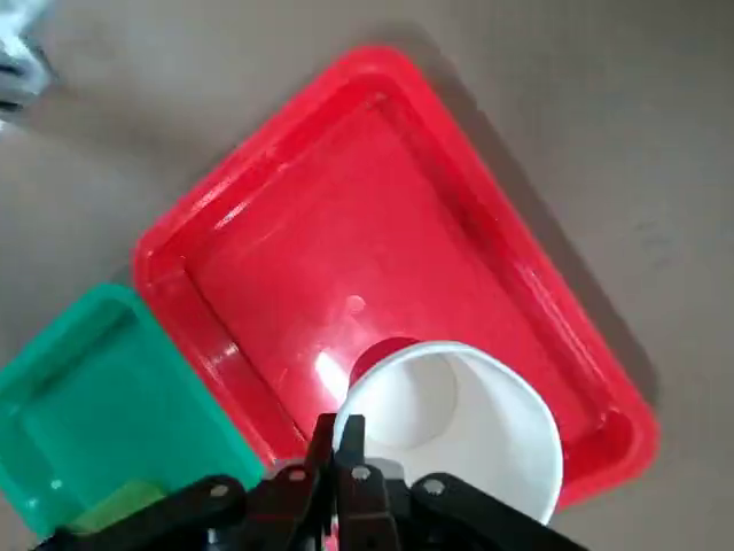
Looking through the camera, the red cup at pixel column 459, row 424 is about 19.3 cm away.
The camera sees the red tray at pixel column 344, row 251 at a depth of 31.9 cm.
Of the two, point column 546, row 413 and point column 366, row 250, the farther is point column 366, row 250.
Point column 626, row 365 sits 29.6 cm from the camera.
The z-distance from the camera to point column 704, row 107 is 25.7 cm.
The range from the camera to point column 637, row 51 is 25.9 cm.
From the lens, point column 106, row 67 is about 33.3 cm away.
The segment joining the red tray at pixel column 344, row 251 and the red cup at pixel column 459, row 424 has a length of 16.0 cm.
